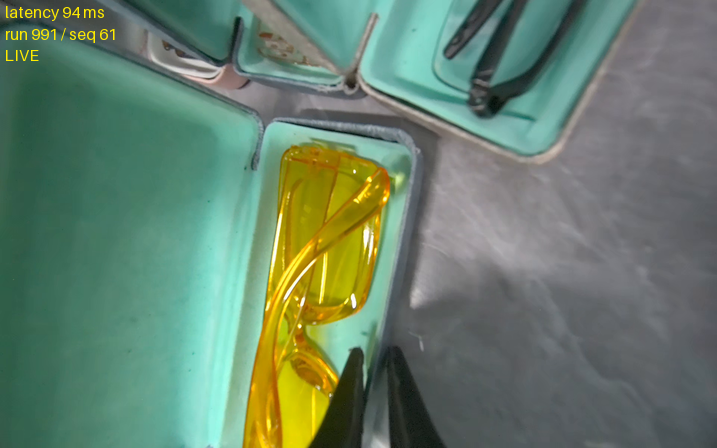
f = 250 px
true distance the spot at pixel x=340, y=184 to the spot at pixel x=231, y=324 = 82 millimeters
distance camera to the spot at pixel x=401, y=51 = 89 millimeters
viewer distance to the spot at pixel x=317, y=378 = 99 millimeters
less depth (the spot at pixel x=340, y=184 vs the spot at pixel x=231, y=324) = the spot at pixel x=340, y=184
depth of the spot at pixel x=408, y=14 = 87 millimeters
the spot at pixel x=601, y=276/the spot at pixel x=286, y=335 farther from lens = the spot at pixel x=286, y=335
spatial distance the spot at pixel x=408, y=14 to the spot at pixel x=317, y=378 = 129 millimeters
